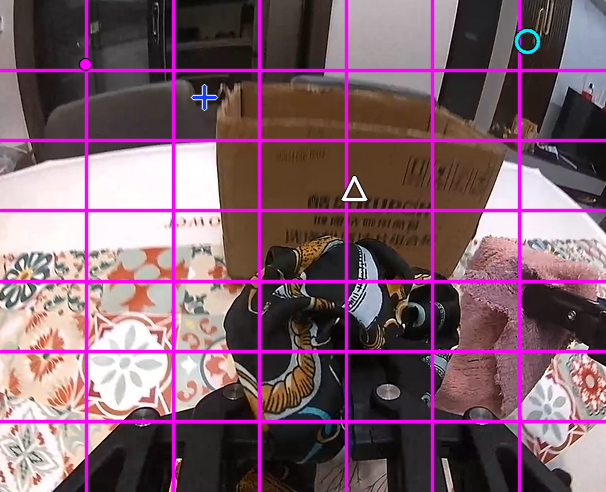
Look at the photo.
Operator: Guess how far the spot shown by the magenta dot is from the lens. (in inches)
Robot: 40.2in
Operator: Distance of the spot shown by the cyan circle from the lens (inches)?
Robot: 62.5in
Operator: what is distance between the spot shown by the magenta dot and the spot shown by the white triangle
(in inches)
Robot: 64.4in
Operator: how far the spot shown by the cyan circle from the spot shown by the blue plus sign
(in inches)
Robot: 126.3in
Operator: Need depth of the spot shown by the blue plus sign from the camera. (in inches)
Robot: 113.8in
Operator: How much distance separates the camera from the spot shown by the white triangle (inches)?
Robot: 8.7in
